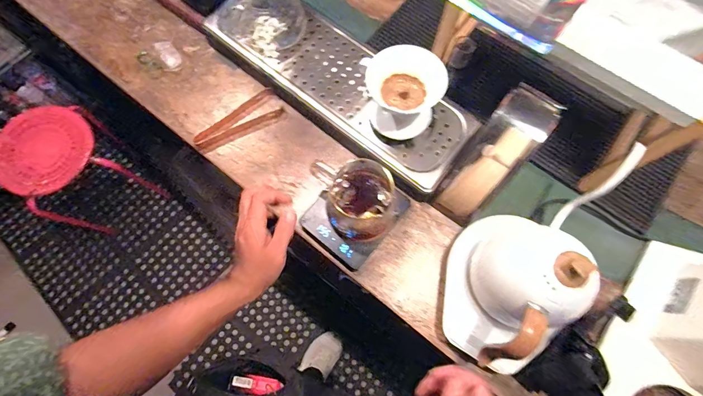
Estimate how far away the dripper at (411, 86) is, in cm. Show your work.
Edge pixels: (404, 44), (404, 140)
True span ~ 15.2 cm
Span in the image = 140 - 44 = 96 px
Focal length ~ 350 px
Distance from the camera = focal length * true span / span in the image = 350 * 15.2 / 96 = 55.4 cm
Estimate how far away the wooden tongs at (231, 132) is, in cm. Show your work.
Edge pixels: (196, 147), (274, 95)
True span ~ 17.5 cm
Span in the image = sqrt((274 - 196)**2 + (147 - 95)**2) = 94 px
Distance from the camera = focal length * true span / span in the image = 350 * 17.5 / 94 = 65.2 cm
